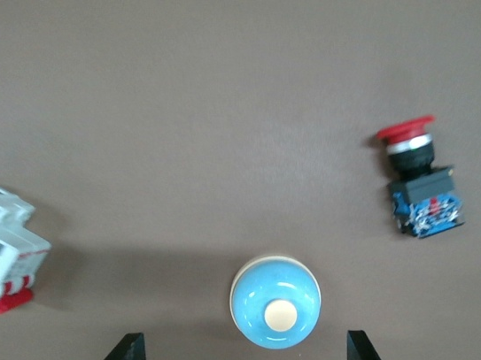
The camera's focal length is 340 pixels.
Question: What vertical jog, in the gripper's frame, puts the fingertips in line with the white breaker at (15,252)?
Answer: Up: 1.2 in.

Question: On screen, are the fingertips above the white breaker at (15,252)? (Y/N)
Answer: N.

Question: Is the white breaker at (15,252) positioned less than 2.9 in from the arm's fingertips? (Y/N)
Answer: N.

